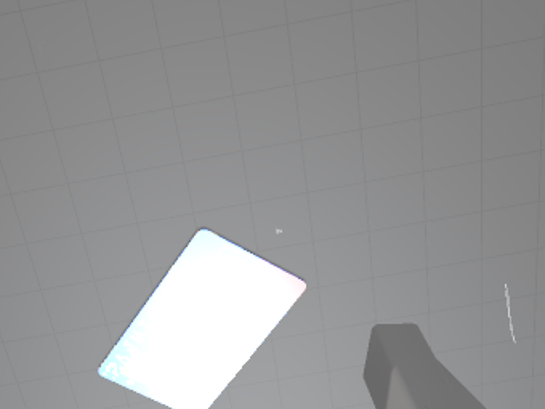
Roughly how far is the card near (x=201, y=324) from the point at (x=117, y=161) in the actual scene? 0.084 metres.
is the point at (x=534, y=384) nearer to camera compared to the point at (x=380, y=247) Nope.
The point at (x=380, y=247) and the point at (x=409, y=299): distance? 0.030 metres.
depth of the point at (x=363, y=74) 0.262 metres.
Is the point at (x=409, y=299) nearer to the point the photo was taken from than the point at (x=282, y=108)? Nope.
So how far away from us is the card near (x=201, y=324) in this picture? 0.302 metres.
Determine whether the point at (x=117, y=161) or the point at (x=484, y=291) is closer to the camera. The point at (x=117, y=161).
